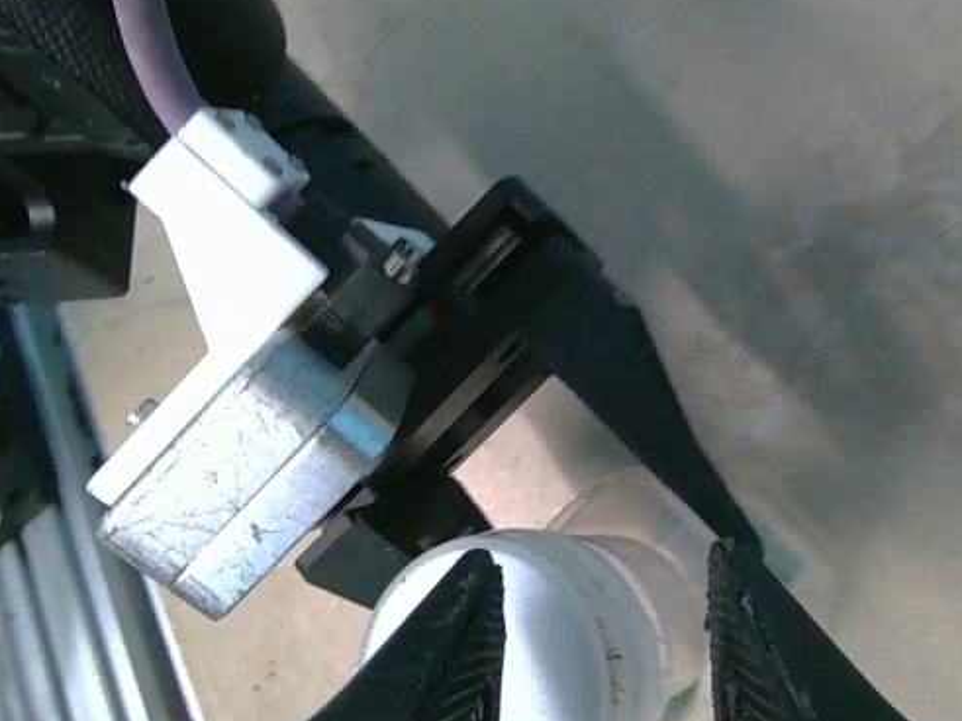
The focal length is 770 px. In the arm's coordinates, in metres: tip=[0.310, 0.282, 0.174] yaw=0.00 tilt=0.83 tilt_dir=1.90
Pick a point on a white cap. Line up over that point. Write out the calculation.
White cap: pixel (582, 669)
Spot straight below the gripper: (618, 586)
Offset right in the image ≈ -0.004 m
Offset up in the image ≈ -0.009 m
Image right, in the arm's axes = (cos(yaw), sin(yaw)) = (cos(0.00), sin(0.00)) = (1.000, 0.000)
Image up, in the arm's axes = (-sin(yaw), cos(yaw)) = (0.000, 1.000)
Move = offset right × image right + offset up × image up = -0.004 × (1.000, 0.000) + (-0.009) × (0.000, 1.000) = (-0.004, -0.009) m
New position = tip + move = (0.310, 0.282) + (-0.004, -0.009) = (0.306, 0.273) m
Distance to move = √((-0.004)² + (-0.009)²) = 0.010 m
Lined up before the move (within 0.02 m)? 0.010 < 0.02, so yes
